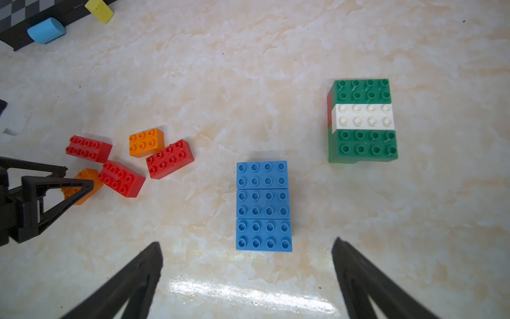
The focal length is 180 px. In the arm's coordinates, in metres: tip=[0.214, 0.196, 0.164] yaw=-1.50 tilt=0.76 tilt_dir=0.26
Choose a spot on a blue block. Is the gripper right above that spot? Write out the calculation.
Blue block: at (264, 204)
Spot straight below the gripper: (267, 231)
Offset right in the image ≈ -0.003 m
Offset up in the image ≈ 0.028 m
Image right, in the arm's axes = (cos(yaw), sin(yaw)) = (cos(-1.50), sin(-1.50)) = (0.071, -0.997)
Image up, in the arm's axes = (-sin(yaw), cos(yaw)) = (0.997, 0.071)
Move = offset right · image right + offset up · image up = -0.003 · (0.071, -0.997) + 0.028 · (0.997, 0.071) = (0.028, 0.005) m
Goal = tip + move = (0.214, 0.196) + (0.028, 0.005) = (0.242, 0.201) m
Distance to move = √(0.028² + 0.005²) = 0.028 m
Lined up (within 0.02 m)? 0.028 ≥ 0.02, so no
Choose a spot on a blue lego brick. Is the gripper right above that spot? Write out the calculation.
Blue lego brick: at (259, 175)
Spot straight below the gripper: (267, 231)
Offset right in the image ≈ -0.009 m
Offset up in the image ≈ 0.061 m
Image right, in the arm's axes = (cos(yaw), sin(yaw)) = (cos(-1.50), sin(-1.50)) = (0.071, -0.997)
Image up, in the arm's axes = (-sin(yaw), cos(yaw)) = (0.997, 0.071)
Move = offset right · image right + offset up · image up = -0.009 · (0.071, -0.997) + 0.061 · (0.997, 0.071) = (0.060, 0.013) m
Goal = tip + move = (0.214, 0.196) + (0.060, 0.013) = (0.274, 0.209) m
Distance to move = √(0.060² + 0.013²) = 0.061 m
Lined up (within 0.02 m)? 0.061 ≥ 0.02, so no
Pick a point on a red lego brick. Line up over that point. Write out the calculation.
Red lego brick: at (172, 157)
Spot straight below the gripper: (267, 231)
Offset right in the image ≈ -0.140 m
Offset up in the image ≈ 0.090 m
Image right, in the arm's axes = (cos(yaw), sin(yaw)) = (cos(-1.50), sin(-1.50)) = (0.071, -0.997)
Image up, in the arm's axes = (-sin(yaw), cos(yaw)) = (0.997, 0.071)
Move = offset right · image right + offset up · image up = -0.140 · (0.071, -0.997) + 0.090 · (0.997, 0.071) = (0.080, 0.146) m
Goal = tip + move = (0.214, 0.196) + (0.080, 0.146) = (0.294, 0.342) m
Distance to move = √(0.080² + 0.146²) = 0.166 m
Lined up before moving (within 0.02 m)? 0.166 ≥ 0.02, so no
